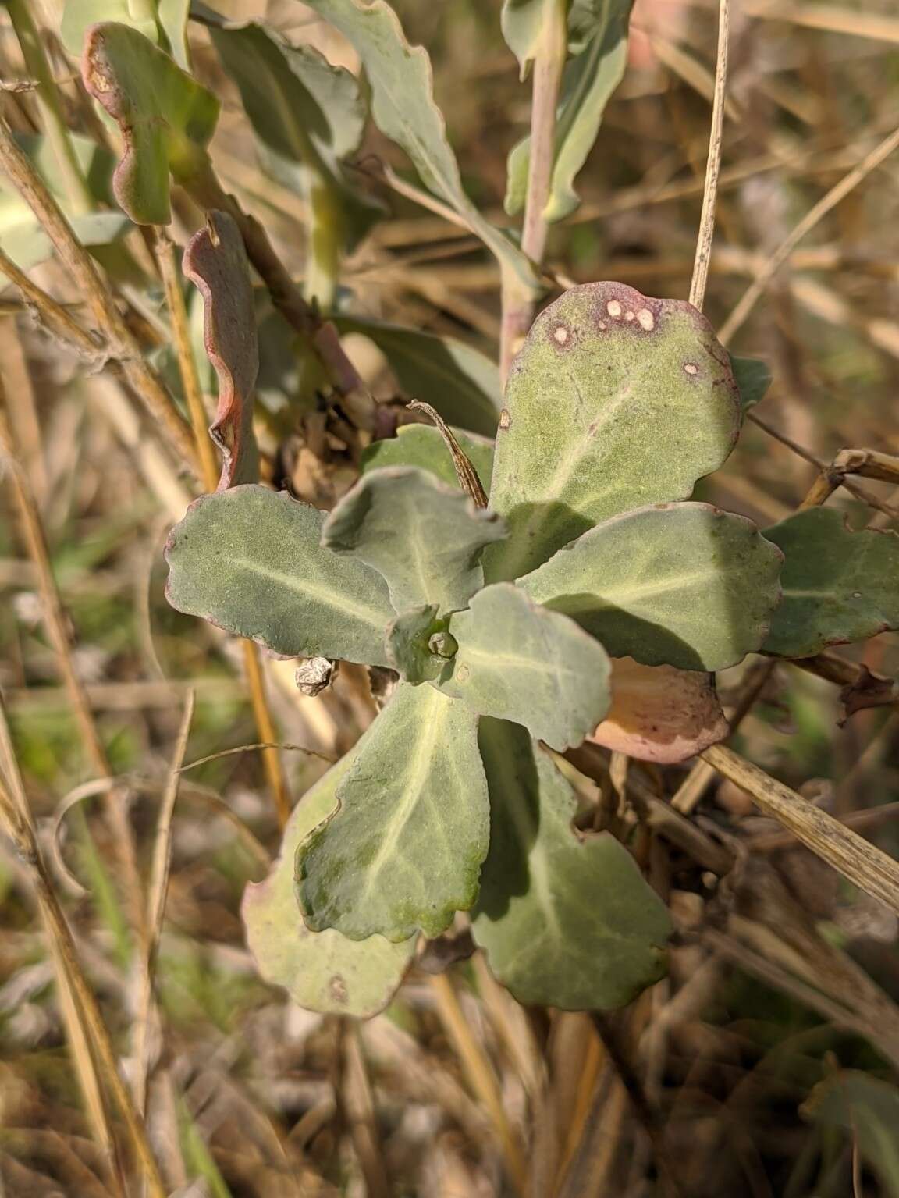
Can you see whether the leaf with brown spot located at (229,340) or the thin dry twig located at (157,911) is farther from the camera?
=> The thin dry twig
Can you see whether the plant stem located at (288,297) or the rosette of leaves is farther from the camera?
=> The plant stem
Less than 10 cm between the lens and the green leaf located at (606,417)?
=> No
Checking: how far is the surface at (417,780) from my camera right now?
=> 23.6 cm
